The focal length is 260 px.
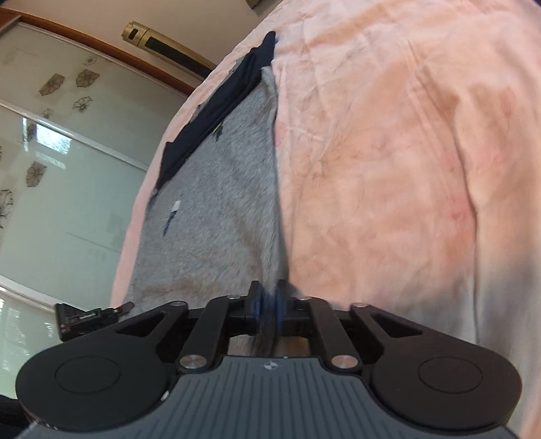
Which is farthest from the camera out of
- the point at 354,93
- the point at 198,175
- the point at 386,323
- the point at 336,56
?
the point at 198,175

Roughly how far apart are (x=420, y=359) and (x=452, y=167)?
8.7cm

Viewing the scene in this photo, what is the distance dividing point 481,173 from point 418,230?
0.130 ft

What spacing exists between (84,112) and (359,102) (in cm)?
148.9

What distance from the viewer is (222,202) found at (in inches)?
10.48

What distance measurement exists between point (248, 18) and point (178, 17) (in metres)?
0.41

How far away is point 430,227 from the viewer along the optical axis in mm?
97

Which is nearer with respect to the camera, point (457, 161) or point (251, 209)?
point (457, 161)

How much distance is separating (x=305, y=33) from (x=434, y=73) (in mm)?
245

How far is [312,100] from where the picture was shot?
0.666 ft

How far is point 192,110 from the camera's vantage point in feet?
2.23

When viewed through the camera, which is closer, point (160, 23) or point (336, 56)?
point (336, 56)

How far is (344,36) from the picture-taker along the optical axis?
0.666 feet

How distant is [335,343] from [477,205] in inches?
3.13

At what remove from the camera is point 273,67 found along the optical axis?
0.32 metres

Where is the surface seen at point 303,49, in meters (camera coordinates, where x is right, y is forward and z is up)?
(0.040, 0.262, 0.206)

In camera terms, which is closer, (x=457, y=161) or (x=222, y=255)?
(x=457, y=161)

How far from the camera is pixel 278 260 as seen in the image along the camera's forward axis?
16.3 cm

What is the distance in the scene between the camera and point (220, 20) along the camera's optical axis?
114.4 centimetres

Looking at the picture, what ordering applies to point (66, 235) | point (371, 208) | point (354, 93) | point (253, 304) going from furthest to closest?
point (66, 235)
point (354, 93)
point (371, 208)
point (253, 304)

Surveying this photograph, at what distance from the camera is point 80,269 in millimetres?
830

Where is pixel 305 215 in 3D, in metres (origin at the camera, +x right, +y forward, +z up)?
(0.022, 0.160, 0.002)

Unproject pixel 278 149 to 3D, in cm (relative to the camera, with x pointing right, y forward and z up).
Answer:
(0.7, 22.3, 6.2)
